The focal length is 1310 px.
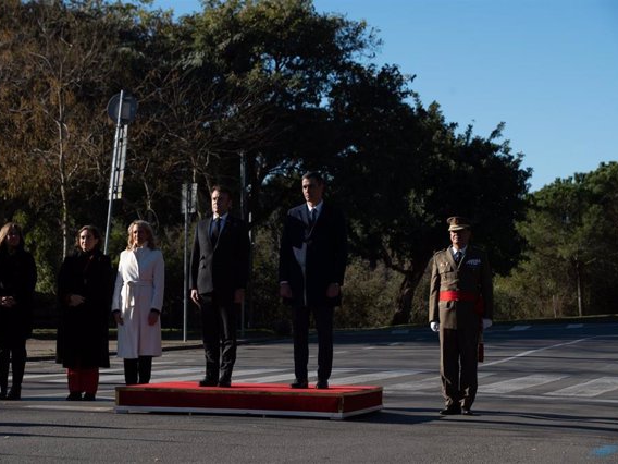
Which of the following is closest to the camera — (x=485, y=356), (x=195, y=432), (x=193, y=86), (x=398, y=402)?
(x=195, y=432)

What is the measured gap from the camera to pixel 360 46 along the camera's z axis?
40.9 meters

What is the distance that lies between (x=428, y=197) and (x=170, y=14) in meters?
19.1

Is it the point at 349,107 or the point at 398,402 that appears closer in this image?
the point at 398,402

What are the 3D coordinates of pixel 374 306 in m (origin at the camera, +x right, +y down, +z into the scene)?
(2.87, 3.25, 57.30)

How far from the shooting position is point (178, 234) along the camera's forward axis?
46.5 metres

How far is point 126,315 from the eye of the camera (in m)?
13.8

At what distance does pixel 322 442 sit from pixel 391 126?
31229 millimetres

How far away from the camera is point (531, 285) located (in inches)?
2875

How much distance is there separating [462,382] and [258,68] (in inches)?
1036

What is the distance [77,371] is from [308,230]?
3.27m

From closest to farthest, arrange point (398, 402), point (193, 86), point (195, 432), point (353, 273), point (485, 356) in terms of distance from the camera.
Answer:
point (195, 432) → point (398, 402) → point (485, 356) → point (193, 86) → point (353, 273)

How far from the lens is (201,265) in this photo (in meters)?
12.6

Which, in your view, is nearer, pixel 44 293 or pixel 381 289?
pixel 44 293

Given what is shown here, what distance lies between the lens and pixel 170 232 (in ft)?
152

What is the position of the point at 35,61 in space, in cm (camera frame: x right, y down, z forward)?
(-578, -359, 2768)

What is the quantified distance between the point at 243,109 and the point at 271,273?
40.4ft

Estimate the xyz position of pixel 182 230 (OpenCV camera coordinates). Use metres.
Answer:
(-4.34, -0.06, 44.97)

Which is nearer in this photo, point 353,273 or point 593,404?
point 593,404

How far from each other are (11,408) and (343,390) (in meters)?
3.34

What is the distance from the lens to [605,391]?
16.3 m

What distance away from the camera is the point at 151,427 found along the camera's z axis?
10.9m

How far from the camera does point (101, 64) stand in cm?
2966
